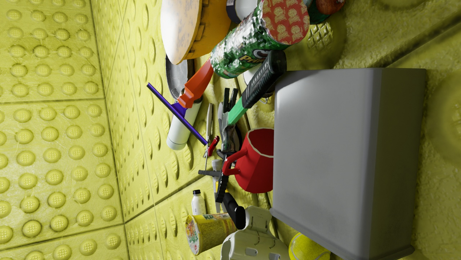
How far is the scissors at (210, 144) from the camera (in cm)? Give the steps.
Edges: (211, 103), (206, 169)
Physical span across the line of sight: about 17.8 cm
Span in pixels = sqrt((211 - 206)^2 + (169 - 103)^2) = 66 px
Focal length: about 330 px
Distance from the camera = focal length * physical span / span in pixels = 330 * 17.8 / 66 = 89.0 cm
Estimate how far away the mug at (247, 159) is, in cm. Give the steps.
Edges: (254, 129), (254, 193)
Physical span across the line of sight: about 11.8 cm
Span in pixels = 193 - 129 = 64 px
Distance from the camera = focal length * physical span / span in pixels = 330 * 11.8 / 64 = 60.8 cm
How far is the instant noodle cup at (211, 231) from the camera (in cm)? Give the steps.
Edges: (185, 230), (236, 230)
Physical span across the line of sight: about 12.8 cm
Span in pixels = 236 - 185 = 51 px
Distance from the camera = focal length * physical span / span in pixels = 330 * 12.8 / 51 = 82.8 cm
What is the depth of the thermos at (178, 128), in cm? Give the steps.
Edges: (196, 99), (178, 150)
Physical span across the line of sight: about 16.2 cm
Span in pixels = sqrt((196 - 178)^2 + (150 - 99)^2) = 54 px
Distance from the camera = focal length * physical span / span in pixels = 330 * 16.2 / 54 = 99.0 cm
